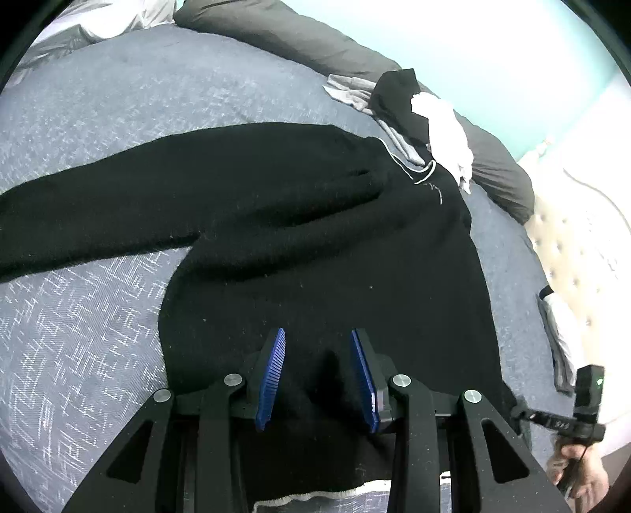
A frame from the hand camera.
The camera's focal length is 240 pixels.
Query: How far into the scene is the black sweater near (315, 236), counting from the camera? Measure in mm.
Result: 199 millimeters
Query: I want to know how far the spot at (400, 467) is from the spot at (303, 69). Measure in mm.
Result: 888 millimeters
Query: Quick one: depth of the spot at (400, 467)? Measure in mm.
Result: 43 millimeters
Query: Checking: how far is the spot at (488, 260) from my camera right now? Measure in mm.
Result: 498 millimeters
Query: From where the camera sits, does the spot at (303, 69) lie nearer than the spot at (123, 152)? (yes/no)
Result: no
